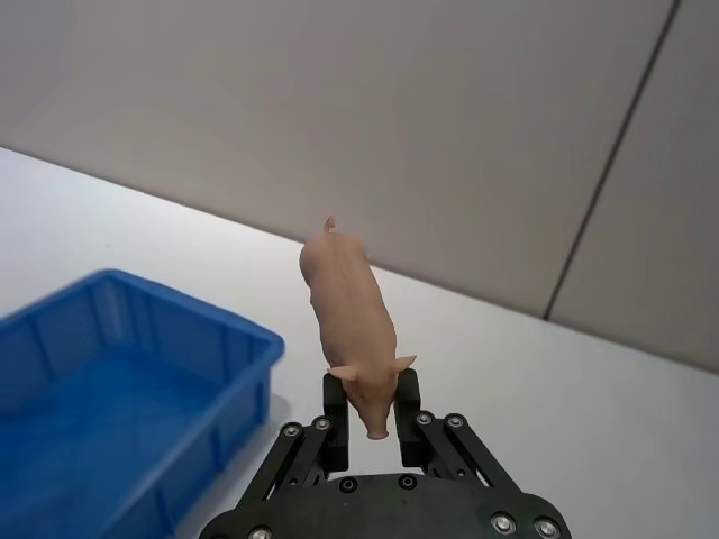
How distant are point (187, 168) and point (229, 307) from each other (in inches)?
10.04

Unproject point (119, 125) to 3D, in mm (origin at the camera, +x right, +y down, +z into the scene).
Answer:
(-333, -204, 616)

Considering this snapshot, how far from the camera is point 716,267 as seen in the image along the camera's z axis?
41.1 centimetres

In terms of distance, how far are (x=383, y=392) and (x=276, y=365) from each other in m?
0.250

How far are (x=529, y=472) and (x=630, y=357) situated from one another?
0.213 m

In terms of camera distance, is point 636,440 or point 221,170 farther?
point 221,170

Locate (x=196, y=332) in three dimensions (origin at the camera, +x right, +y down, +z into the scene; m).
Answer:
(-0.125, 0.049, 0.344)

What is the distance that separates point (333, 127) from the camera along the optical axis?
1.644 ft

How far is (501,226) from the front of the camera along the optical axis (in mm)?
476

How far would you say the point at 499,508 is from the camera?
4.15 inches

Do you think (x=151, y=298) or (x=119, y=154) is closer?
(x=151, y=298)

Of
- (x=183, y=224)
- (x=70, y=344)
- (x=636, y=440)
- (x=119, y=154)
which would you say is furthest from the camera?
(x=119, y=154)

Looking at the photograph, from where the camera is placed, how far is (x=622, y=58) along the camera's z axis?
1.223ft

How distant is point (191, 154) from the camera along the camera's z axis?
59.1cm

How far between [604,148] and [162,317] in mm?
417

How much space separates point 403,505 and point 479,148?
405 mm

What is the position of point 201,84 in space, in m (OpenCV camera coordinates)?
(-0.190, -0.227, 0.539)

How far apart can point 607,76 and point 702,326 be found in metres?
0.264

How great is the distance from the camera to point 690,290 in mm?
428

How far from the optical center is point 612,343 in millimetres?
478

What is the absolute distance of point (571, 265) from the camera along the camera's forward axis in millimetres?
465

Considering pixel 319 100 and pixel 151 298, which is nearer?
pixel 151 298

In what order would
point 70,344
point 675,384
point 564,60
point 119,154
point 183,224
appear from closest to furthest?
point 70,344 → point 564,60 → point 675,384 → point 183,224 → point 119,154
